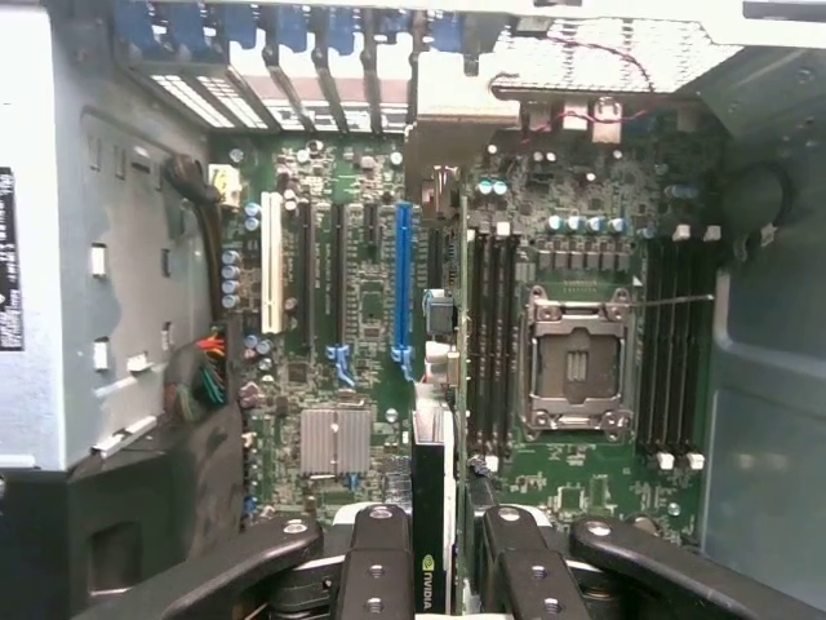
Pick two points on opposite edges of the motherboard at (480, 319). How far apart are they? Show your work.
True size ≈ 31.8 cm
Edge pixels: (224, 309), (709, 328)
Apparent size = sqrt((709 - 224)^2 + (328 - 309)^2) = 485 px
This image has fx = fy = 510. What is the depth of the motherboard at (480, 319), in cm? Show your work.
Depth = focal length * true size / apparent size = 510 * 31.8 / 485 = 33.4 cm
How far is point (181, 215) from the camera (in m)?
0.279
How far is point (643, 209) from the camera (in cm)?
32.8
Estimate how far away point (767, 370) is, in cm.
28.9
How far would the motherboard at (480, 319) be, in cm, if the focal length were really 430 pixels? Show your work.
Depth = focal length * true size / apparent size = 430 * 31.8 / 485 = 28.2 cm
